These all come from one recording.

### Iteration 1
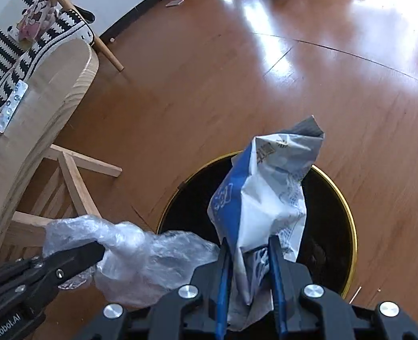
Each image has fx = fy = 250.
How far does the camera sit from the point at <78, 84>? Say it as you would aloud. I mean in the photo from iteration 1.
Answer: Twenty-two centimetres.

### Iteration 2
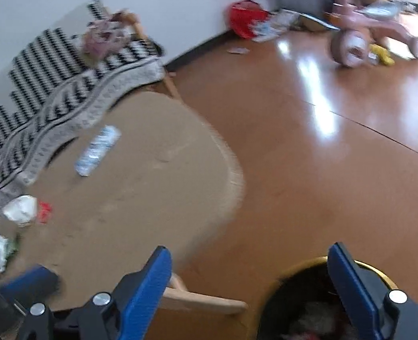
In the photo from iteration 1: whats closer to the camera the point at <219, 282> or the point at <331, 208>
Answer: The point at <219, 282>.

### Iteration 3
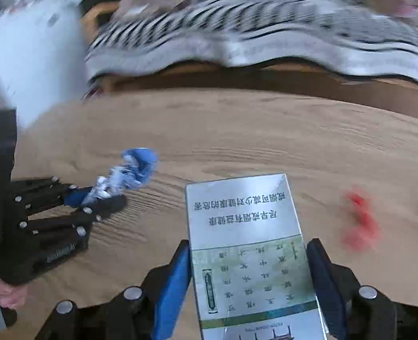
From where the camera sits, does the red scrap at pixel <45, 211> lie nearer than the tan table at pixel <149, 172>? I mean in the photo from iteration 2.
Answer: No.

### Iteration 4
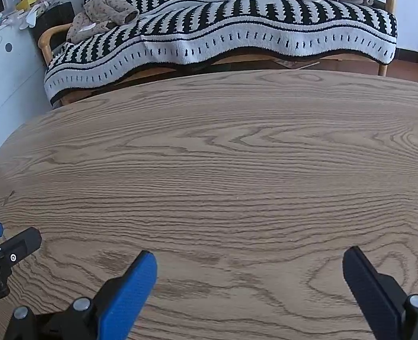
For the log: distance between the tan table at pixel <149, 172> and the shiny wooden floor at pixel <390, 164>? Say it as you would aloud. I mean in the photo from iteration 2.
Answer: Seventy-seven centimetres.
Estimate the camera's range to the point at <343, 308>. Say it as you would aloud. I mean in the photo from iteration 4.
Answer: Fifteen centimetres.
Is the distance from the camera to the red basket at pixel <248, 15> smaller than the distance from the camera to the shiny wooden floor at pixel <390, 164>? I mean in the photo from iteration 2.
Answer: No.
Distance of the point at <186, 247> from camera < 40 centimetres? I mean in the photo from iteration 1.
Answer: Yes.
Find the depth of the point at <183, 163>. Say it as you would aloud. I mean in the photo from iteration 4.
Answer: Thirty centimetres.
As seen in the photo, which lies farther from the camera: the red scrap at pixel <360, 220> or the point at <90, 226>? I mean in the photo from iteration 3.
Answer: The red scrap at pixel <360, 220>.
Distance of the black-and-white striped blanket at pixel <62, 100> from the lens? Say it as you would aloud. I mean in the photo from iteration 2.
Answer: One hundred three centimetres.
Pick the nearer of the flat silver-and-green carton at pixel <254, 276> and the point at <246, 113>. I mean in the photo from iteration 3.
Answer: The flat silver-and-green carton at pixel <254, 276>.
